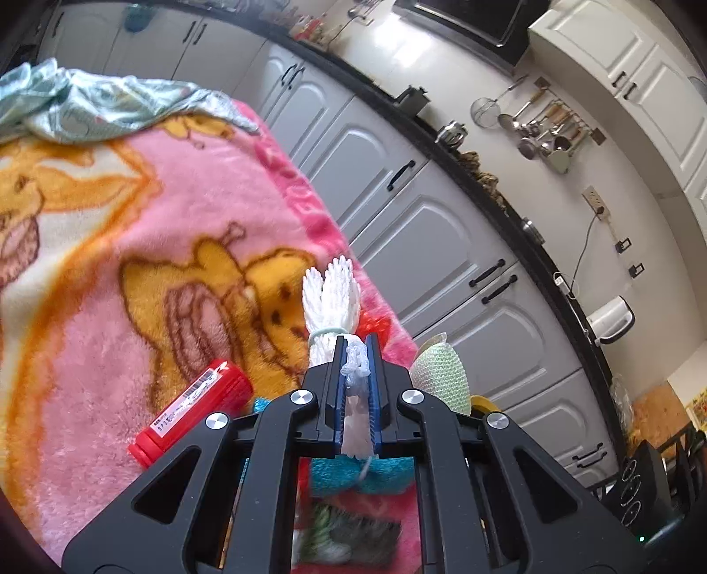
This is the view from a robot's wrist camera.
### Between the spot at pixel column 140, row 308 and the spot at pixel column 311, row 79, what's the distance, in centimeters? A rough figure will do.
119 cm

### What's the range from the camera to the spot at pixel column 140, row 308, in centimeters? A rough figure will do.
15 cm

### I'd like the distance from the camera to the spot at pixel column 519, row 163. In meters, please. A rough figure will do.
1.03 m

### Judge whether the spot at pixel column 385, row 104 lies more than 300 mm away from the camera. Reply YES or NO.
YES

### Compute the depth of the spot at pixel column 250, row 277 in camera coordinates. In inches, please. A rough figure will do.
9 in

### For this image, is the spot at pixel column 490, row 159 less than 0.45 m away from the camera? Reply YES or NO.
NO

